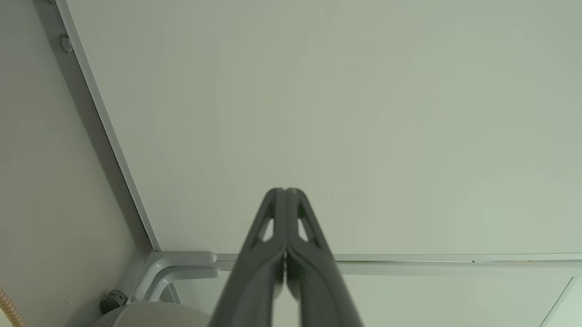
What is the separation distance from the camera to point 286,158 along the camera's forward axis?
762mm

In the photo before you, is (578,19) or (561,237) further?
(561,237)

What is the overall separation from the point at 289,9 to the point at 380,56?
0.19 m

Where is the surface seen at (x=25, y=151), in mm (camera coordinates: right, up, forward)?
(-506, 25, 601)

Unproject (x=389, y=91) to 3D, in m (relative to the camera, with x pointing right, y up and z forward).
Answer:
(0.196, 0.143, 0.690)

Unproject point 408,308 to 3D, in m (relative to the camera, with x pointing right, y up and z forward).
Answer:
(0.358, -0.436, 0.961)

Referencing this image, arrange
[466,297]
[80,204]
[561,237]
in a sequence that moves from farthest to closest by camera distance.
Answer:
[466,297], [561,237], [80,204]

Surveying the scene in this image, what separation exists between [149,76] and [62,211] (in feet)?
1.14

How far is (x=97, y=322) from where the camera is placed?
693 millimetres

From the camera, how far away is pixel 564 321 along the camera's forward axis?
91.9 centimetres

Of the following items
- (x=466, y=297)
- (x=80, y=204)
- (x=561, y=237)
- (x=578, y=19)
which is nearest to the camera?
(x=578, y=19)

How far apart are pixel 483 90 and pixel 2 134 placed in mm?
900

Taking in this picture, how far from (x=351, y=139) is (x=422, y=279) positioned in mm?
481

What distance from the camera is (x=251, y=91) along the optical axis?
0.70 m

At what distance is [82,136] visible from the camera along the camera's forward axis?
0.78 meters

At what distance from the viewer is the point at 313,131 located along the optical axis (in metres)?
0.73

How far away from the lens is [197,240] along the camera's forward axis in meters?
0.87

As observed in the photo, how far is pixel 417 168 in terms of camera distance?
76.3 cm

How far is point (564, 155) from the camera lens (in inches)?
28.45

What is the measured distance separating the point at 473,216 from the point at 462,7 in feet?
1.54

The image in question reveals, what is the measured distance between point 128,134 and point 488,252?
37.11 inches

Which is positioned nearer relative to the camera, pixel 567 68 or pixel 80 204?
pixel 567 68

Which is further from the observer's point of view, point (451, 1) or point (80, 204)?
point (80, 204)
